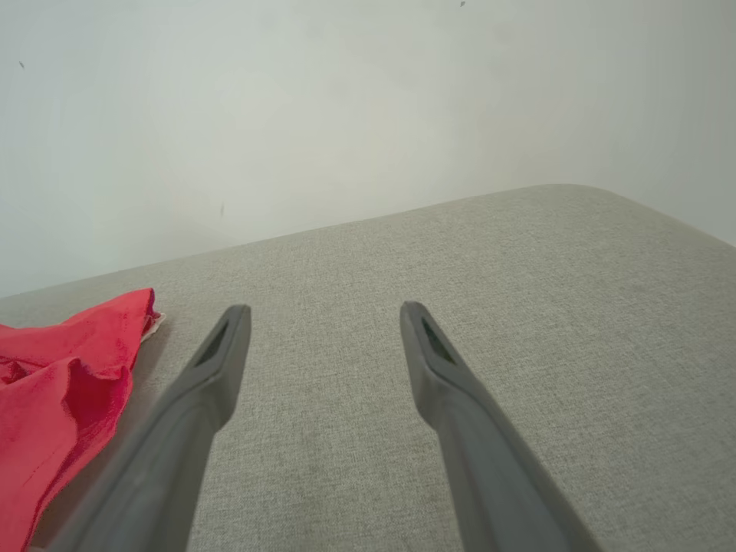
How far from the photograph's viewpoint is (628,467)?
0.525 feet

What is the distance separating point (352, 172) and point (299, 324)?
364mm

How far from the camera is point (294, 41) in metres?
0.49

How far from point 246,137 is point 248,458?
469mm

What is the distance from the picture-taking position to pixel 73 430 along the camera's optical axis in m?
0.16

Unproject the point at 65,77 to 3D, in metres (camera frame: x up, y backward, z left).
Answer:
(0.261, -0.466, 0.393)

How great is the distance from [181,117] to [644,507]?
601 mm

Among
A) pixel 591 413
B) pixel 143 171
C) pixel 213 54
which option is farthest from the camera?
pixel 143 171

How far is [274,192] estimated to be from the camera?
22.43 inches

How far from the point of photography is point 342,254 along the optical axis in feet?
1.18

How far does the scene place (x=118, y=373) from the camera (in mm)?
204

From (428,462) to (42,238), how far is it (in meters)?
0.67

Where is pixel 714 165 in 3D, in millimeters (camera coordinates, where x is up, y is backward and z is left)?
(181, -645, -567)

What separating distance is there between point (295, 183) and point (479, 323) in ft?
1.34

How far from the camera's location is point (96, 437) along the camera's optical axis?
0.17m

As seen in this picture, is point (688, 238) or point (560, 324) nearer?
point (560, 324)

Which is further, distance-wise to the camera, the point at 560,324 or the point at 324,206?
the point at 324,206

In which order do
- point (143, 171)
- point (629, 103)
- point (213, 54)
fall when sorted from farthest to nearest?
point (629, 103), point (143, 171), point (213, 54)

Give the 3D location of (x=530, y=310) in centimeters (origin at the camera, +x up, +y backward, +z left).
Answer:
(-2.3, -25.3, -10.7)

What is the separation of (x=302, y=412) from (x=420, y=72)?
491 millimetres

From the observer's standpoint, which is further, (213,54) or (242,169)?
(242,169)

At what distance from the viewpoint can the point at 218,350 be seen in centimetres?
8.8

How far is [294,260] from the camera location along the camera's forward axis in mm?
360
